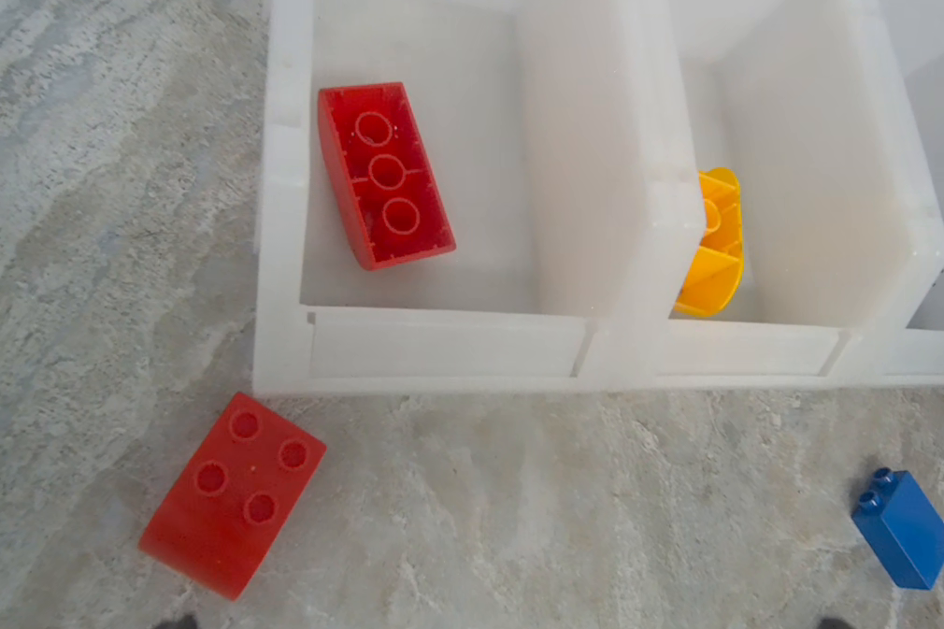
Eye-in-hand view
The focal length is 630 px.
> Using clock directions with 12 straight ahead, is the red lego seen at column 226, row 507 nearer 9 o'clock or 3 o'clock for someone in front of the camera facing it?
3 o'clock
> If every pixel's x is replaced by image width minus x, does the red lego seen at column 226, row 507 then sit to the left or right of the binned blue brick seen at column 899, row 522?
right
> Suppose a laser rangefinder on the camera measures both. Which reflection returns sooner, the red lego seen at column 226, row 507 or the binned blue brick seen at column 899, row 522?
the red lego
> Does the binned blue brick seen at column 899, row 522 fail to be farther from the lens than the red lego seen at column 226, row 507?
no
